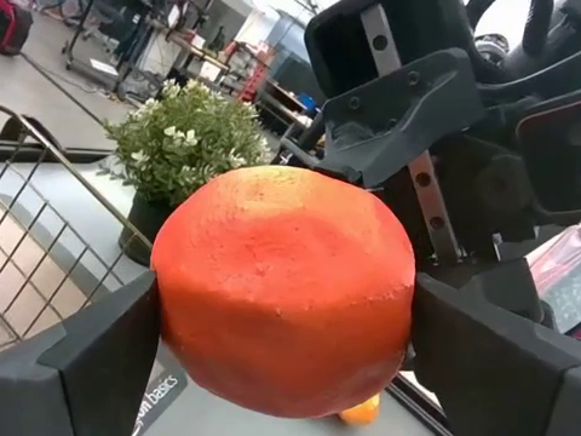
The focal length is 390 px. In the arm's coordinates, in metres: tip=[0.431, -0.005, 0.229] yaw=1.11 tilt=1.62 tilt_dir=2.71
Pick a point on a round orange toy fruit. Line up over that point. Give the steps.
Round orange toy fruit: pixel (281, 291)
Where the gripper would land: (285, 290)
Error right in the picture ≈ -0.009 m
Error up in the picture ≈ -0.021 m
Picture right, in the arm's axes = (cos(yaw), sin(yaw)) = (cos(1.11), sin(1.11)) = (0.445, 0.896)
Picture up, in the arm's axes = (-sin(yaw), cos(yaw)) = (-0.896, 0.445)
Move = error right · picture right + error up · picture up = -0.009 · (0.445, 0.896) + (-0.021) · (-0.896, 0.445) = (0.015, -0.017) m
New position = tip + move = (0.431, -0.005) + (0.015, -0.017) = (0.446, -0.022) m
Distance to move = √(0.015² + (-0.017)²) = 0.023 m
Already lined up (within 0.02 m)? 0.023 ≥ 0.02, so no
